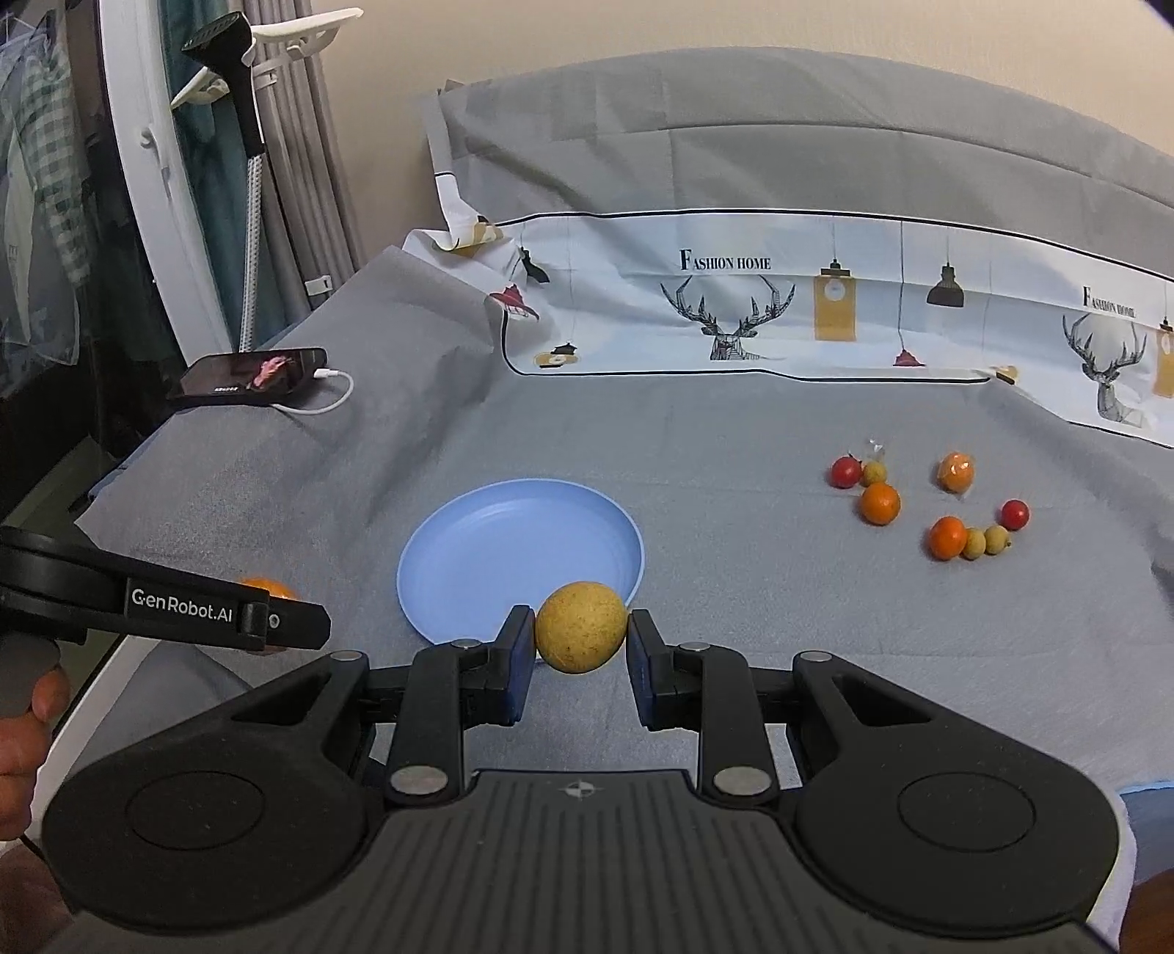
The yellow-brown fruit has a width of 2.5 centimetres.
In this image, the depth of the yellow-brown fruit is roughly 13.3 centimetres.
